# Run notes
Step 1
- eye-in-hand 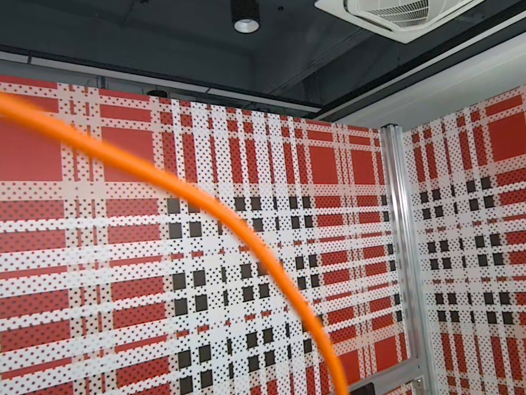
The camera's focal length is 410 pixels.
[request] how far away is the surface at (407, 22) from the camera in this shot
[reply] 275.4 cm
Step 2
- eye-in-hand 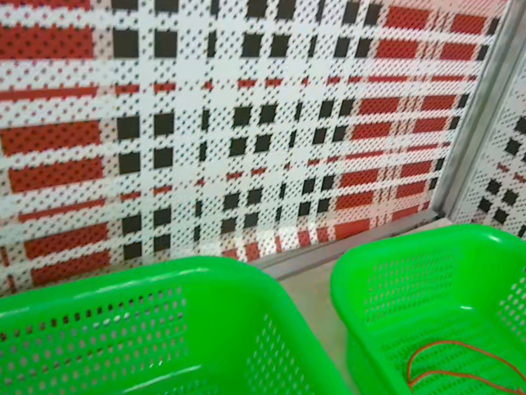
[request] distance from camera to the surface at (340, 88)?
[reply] 47.0 cm
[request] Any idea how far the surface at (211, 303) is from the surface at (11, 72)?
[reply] 21.3 cm
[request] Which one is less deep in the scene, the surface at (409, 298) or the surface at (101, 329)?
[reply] The surface at (101, 329)
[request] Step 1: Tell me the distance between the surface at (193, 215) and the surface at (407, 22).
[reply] 266.0 cm
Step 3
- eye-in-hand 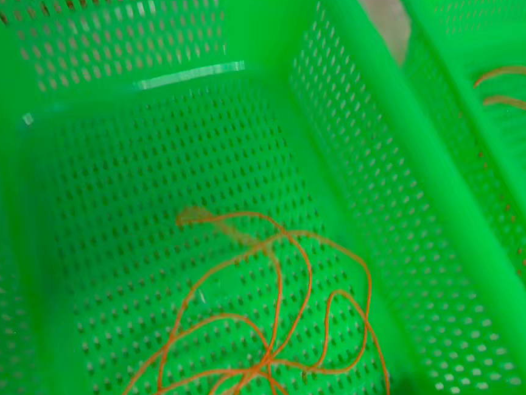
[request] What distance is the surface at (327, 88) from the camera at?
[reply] 28.4 cm
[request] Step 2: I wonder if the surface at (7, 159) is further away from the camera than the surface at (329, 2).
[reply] No
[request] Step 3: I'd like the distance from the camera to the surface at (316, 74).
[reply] 29.1 cm
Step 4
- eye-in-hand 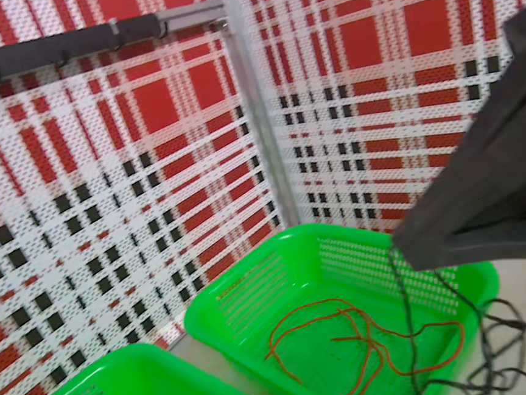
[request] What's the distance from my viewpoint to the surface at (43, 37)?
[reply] 55.6 cm
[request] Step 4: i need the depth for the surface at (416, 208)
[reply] 15.0 cm
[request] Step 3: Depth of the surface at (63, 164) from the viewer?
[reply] 29.7 cm
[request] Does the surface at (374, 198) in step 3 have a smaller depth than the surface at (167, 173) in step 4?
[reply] Yes
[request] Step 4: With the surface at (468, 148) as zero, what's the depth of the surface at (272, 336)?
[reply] 47.5 cm
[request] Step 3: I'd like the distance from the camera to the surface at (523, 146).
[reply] 33.6 cm
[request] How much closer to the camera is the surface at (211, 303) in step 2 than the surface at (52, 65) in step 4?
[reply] 24.8 cm
